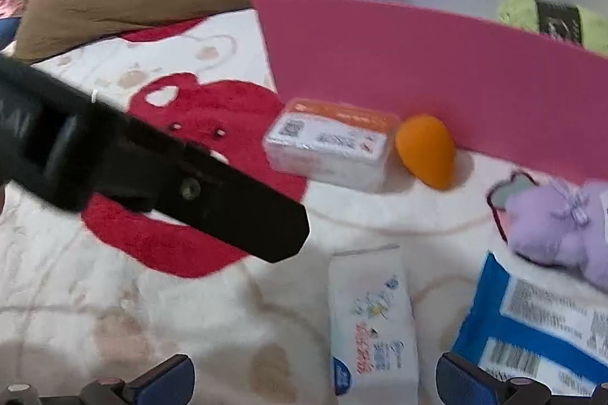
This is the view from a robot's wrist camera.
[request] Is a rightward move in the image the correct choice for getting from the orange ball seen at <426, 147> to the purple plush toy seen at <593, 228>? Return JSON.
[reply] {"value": "yes"}
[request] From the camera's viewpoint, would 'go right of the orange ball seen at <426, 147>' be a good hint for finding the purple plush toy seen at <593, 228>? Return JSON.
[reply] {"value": "yes"}
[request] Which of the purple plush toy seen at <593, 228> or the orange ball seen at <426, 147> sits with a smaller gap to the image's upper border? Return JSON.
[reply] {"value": "the orange ball"}
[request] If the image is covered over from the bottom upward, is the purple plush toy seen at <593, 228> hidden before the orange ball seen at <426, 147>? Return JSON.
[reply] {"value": "yes"}
